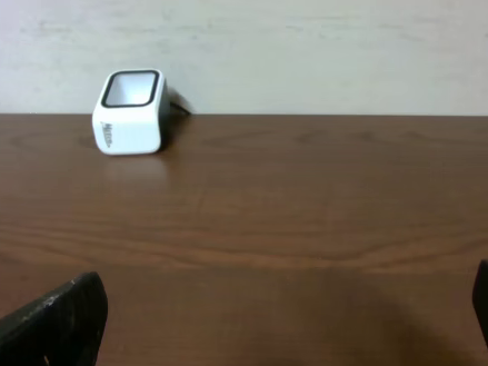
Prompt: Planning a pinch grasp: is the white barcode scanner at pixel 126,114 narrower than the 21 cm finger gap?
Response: Yes

